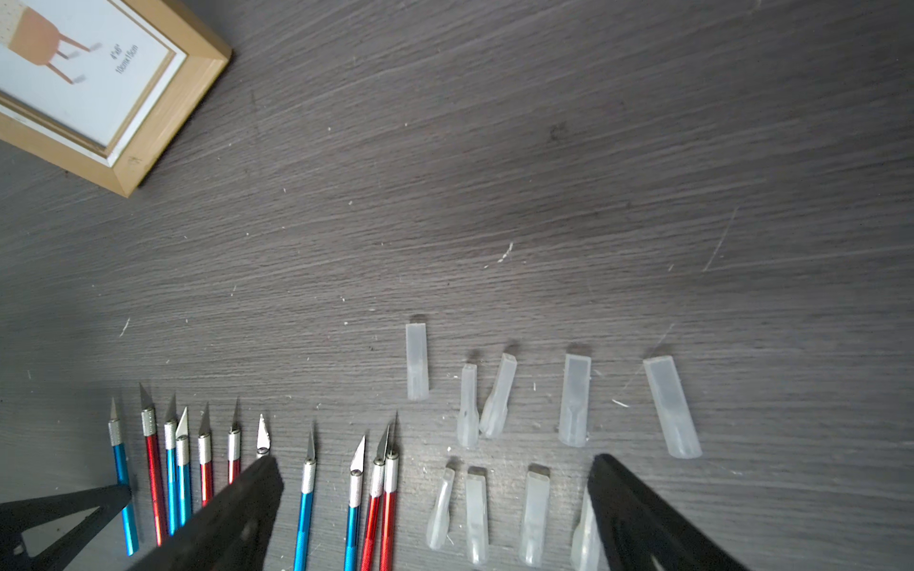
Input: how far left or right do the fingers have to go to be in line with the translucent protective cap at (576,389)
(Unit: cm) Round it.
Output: right: 7
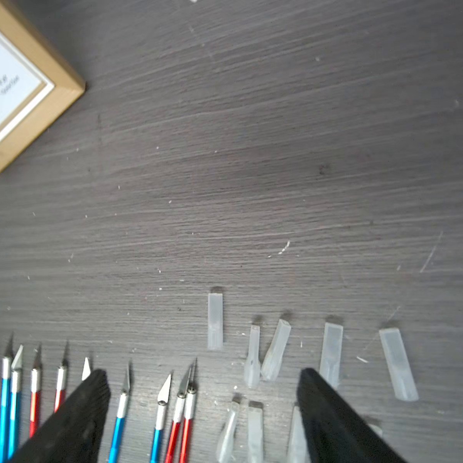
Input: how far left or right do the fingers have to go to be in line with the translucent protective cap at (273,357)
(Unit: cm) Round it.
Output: right: 5
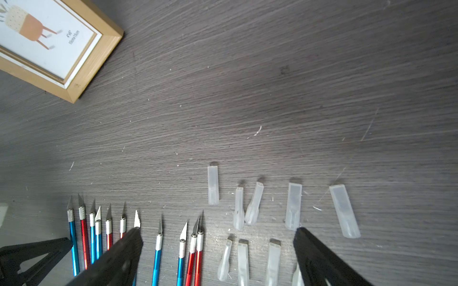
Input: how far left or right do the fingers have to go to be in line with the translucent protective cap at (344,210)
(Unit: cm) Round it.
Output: right: 11
